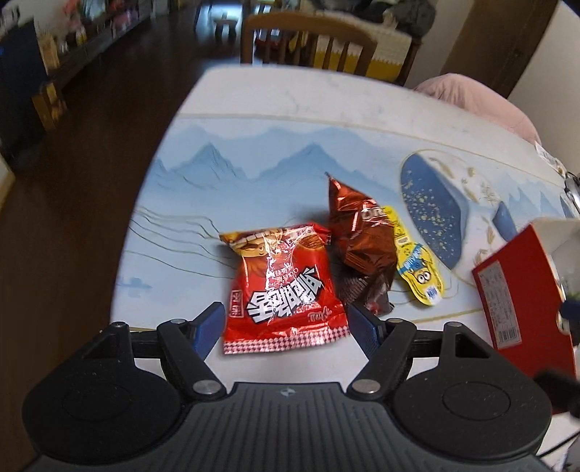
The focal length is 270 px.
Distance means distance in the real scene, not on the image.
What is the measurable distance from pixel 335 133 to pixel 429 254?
0.207m

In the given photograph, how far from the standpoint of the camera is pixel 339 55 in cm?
152.1

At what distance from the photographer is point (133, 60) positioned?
1799 mm

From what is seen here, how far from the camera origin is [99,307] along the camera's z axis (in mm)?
849

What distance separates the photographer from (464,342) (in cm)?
7.6

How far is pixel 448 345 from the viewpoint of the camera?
0.233 ft

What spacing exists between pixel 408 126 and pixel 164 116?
1505 millimetres

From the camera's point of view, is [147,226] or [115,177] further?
[115,177]

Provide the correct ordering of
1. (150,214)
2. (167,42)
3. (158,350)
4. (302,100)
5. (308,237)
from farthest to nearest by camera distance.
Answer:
1. (167,42)
2. (302,100)
3. (150,214)
4. (308,237)
5. (158,350)

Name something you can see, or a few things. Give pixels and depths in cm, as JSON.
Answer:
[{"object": "brown foil bag", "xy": [363, 240], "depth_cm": 21.2}, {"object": "yellow cartoon packet", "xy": [417, 265], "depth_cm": 25.9}, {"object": "red snack bag", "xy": [283, 287], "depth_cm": 21.0}]

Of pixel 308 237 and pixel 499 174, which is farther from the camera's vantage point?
pixel 499 174

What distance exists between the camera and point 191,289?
0.225 metres

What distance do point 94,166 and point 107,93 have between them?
33.24 inches

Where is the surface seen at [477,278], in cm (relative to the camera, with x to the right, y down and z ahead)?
(23.0, 4.4, 26.8)

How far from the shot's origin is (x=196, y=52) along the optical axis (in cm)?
191.8

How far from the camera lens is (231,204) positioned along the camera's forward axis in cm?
27.4

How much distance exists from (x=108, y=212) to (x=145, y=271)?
1.081m

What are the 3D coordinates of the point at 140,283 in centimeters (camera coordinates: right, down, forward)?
(-13.3, 3.7, 21.9)
